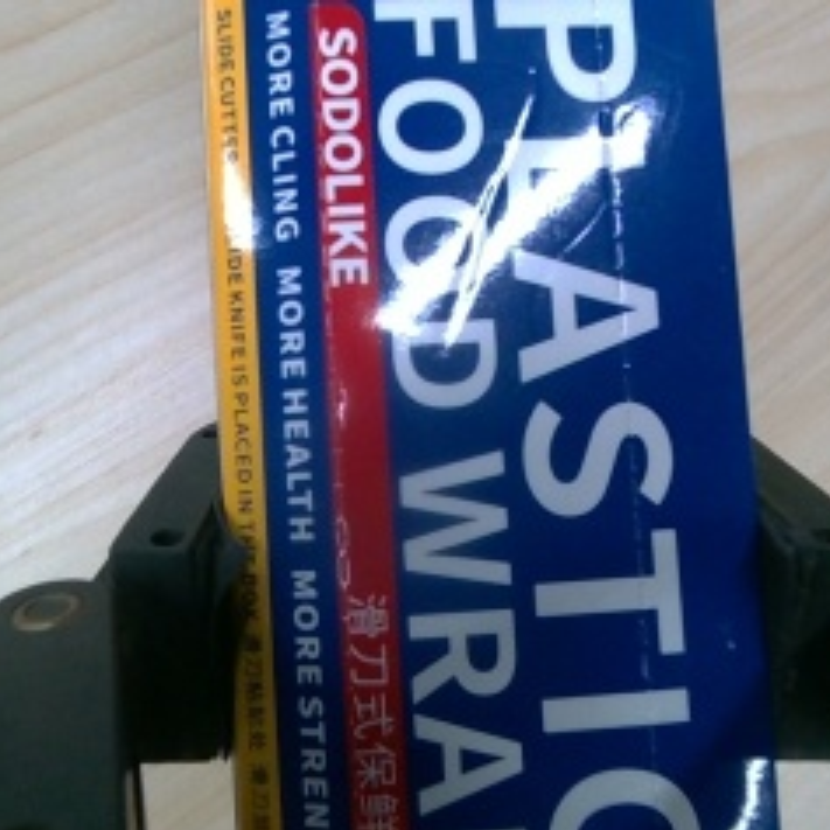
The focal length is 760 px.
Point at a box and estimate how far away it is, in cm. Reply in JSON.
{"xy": [488, 471], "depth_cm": 8.0}
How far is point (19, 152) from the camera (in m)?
0.178
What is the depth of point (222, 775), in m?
0.179
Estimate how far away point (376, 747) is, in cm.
7.7
